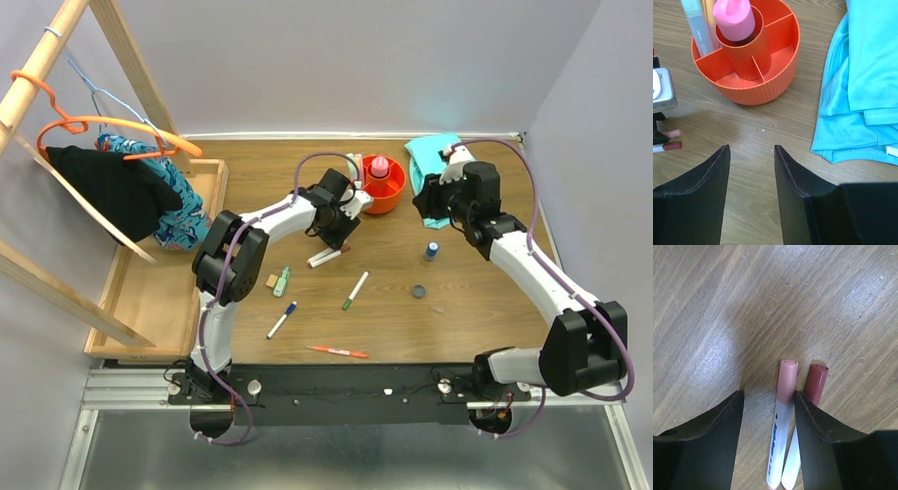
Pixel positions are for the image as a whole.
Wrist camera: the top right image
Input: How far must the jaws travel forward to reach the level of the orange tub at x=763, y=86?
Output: 0.120 meters.
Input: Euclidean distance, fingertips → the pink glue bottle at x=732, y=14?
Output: 0.147 meters.
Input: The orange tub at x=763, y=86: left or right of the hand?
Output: Right.
